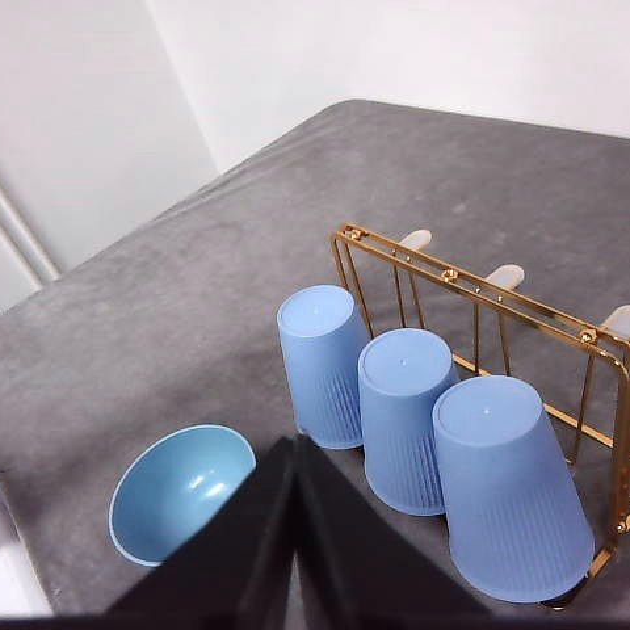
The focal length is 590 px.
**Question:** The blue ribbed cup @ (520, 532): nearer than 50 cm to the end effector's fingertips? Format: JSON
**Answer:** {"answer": true}

